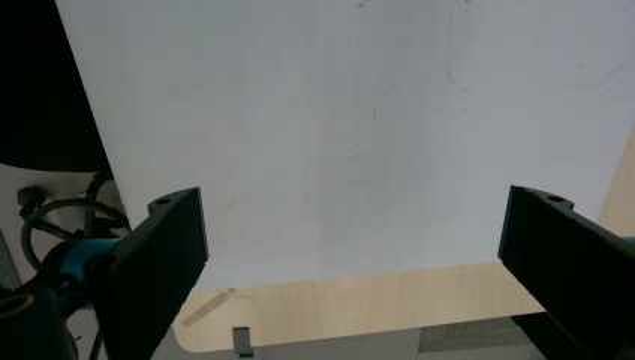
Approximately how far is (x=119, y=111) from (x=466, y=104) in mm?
303

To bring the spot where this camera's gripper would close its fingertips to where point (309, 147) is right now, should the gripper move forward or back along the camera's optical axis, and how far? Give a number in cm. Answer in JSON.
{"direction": "forward", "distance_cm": 18.8}

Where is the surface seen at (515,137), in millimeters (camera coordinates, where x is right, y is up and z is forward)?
(195, 41, 317)

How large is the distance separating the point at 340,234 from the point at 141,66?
23.7 centimetres

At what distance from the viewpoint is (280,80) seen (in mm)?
272

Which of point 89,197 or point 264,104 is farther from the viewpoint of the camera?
point 89,197

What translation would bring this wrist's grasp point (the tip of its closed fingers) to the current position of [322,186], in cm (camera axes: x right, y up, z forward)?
(-0.3, 0.0, 20.6)

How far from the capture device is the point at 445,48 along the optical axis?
0.28 m

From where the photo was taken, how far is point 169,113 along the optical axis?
27.4cm

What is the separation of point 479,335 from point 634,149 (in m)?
1.31

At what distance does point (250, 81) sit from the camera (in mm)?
270

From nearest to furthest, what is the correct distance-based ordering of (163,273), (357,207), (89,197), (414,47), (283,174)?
(163,273) → (414,47) → (283,174) → (357,207) → (89,197)

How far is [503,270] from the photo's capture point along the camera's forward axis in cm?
40.8

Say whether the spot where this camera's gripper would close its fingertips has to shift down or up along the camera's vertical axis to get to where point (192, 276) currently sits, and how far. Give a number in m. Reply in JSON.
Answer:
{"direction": "down", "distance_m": 0.020}

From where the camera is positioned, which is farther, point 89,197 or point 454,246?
point 89,197

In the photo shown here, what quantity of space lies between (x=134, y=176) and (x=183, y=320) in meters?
0.20

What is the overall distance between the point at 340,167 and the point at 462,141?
0.393 feet

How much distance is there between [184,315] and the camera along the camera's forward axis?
386 mm

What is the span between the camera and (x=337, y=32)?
0.26 m

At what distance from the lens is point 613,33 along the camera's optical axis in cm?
28.6

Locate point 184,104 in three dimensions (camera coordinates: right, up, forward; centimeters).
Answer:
(-11.1, 6.3, 27.2)

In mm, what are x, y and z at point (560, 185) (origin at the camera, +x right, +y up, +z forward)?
(261, -6, 346)

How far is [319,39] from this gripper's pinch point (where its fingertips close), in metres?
0.19

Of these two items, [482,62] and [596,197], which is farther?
[596,197]

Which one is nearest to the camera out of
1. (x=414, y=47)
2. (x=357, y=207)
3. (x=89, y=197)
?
(x=414, y=47)

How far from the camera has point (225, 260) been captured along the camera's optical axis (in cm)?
34.3

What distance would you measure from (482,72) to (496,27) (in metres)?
0.04
